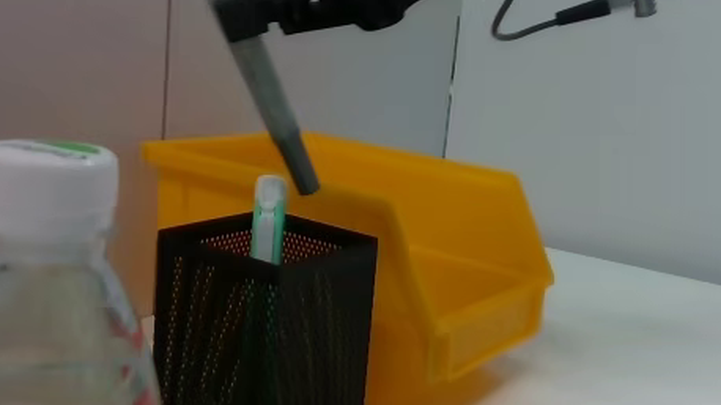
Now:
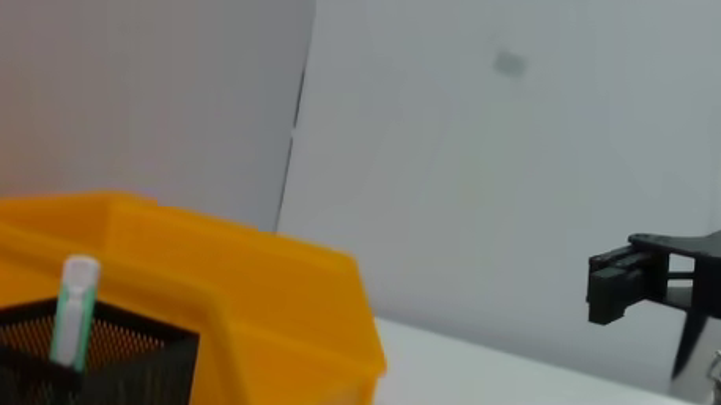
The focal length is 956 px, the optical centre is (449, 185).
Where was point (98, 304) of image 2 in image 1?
[288, 217]
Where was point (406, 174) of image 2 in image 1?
[566, 104]
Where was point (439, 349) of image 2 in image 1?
[608, 273]
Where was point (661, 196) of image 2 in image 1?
out of view
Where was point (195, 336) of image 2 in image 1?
[374, 241]
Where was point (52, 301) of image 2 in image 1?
[248, 216]
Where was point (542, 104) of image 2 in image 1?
[702, 23]
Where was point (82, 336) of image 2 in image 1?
[276, 244]
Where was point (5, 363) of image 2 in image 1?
[213, 263]
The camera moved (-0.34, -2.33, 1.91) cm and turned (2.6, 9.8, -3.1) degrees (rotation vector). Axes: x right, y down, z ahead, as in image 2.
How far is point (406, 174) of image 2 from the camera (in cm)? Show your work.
In image 1: (566, 104)
Lens distortion: small
Corrected for the turn = (566, 104) rotated by (-2.6, -9.8, 3.1) degrees = (405, 150)
Shift in y = 150 − 174 = -24 px
Pixels from centre = 150 − 185 = -35 px
Depth = (focal length × move down − pixels from centre × move ahead) ÷ shift = (956 × (-2.33) − (-35) × 1.91) ÷ (-24) = (-2227.48 − (-66.85)) ÷ (-24) = -2160.63 ÷ (-24) = 90.0 cm
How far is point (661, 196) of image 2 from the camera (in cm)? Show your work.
In image 1: out of view, so can't triangulate
Depth by eye ≈ 86.9 cm
